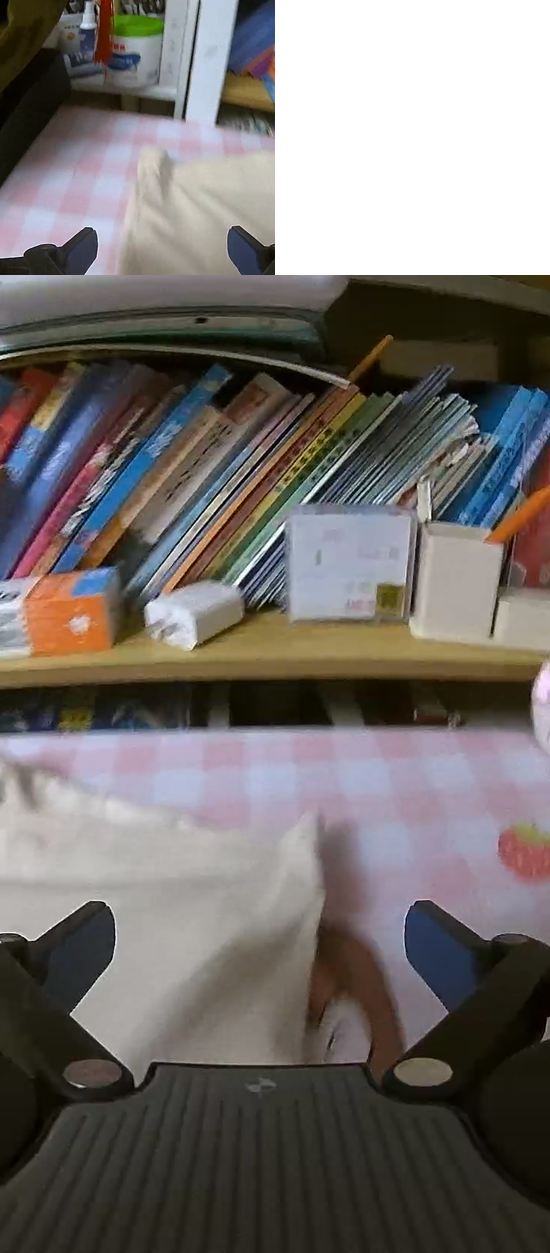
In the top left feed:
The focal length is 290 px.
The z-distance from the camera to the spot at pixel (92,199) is 252 millimeters.
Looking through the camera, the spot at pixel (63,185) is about 264 millimeters away.
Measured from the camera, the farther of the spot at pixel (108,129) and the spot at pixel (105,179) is the spot at pixel (108,129).
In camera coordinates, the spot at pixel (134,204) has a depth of 242 millimeters.
